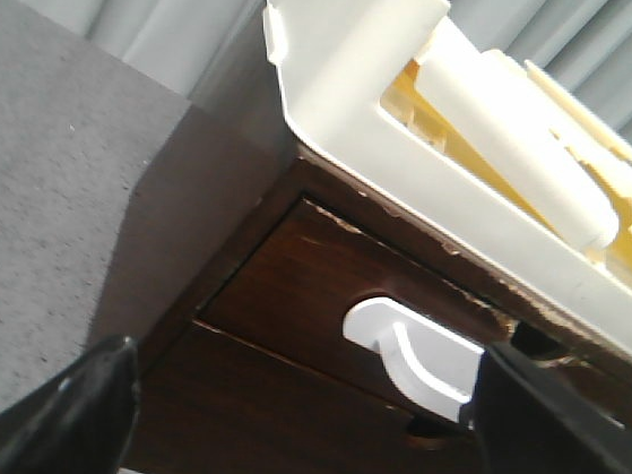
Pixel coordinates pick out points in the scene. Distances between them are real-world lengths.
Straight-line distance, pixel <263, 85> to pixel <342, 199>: 10.0 centimetres.
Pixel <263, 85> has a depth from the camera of 28.8 centimetres.
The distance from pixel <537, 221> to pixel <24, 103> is 43.4 centimetres.
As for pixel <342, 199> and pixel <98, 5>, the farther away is pixel <98, 5>.
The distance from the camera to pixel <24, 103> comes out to 48.2 centimetres.
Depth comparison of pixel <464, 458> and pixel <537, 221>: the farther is pixel <464, 458>.
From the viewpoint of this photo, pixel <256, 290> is 24.4 centimetres away.
